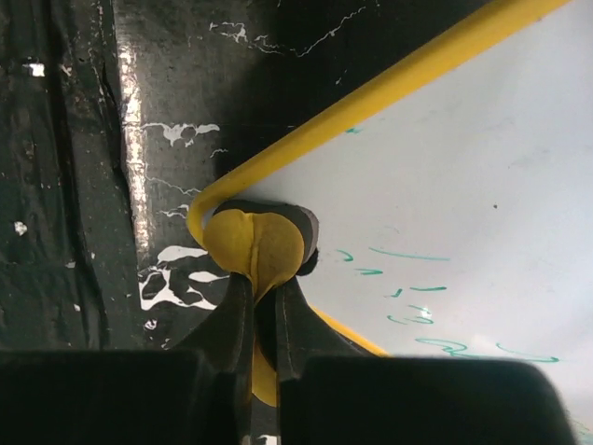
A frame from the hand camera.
sensor-to-point 171,238 distance: 208 millimeters
closer to viewer point 280,84 vs point 304,302: point 304,302
point 151,191 distance from viewpoint: 198 millimeters
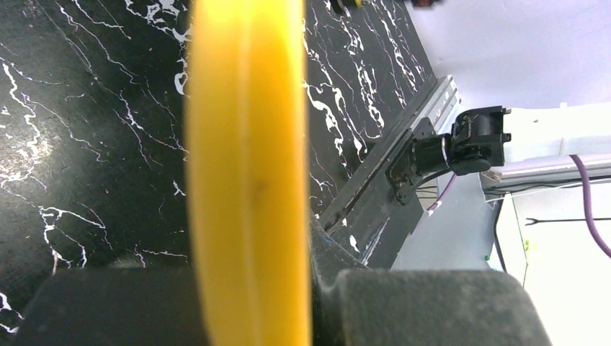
sensor-to-point 369,44 distance: 513 millimeters
closer to viewer point 186,295 vs point 153,166: point 186,295
point 107,140 distance from viewpoint: 239 millimeters
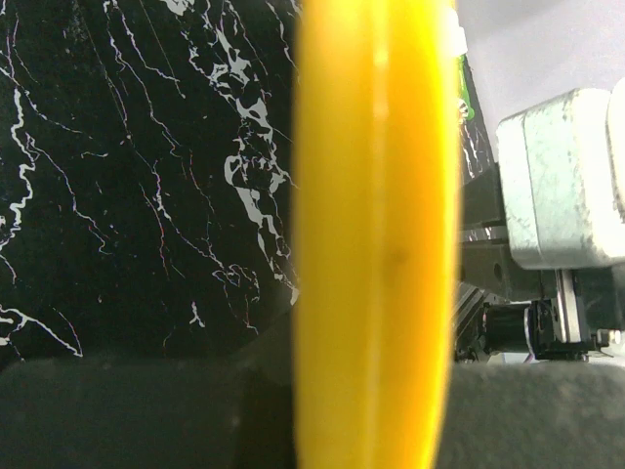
sensor-to-point 100,255 distance: 218 millimeters
closer to viewer point 16,177 vs point 271,395: point 271,395
point 75,140 distance from viewpoint: 217 millimeters
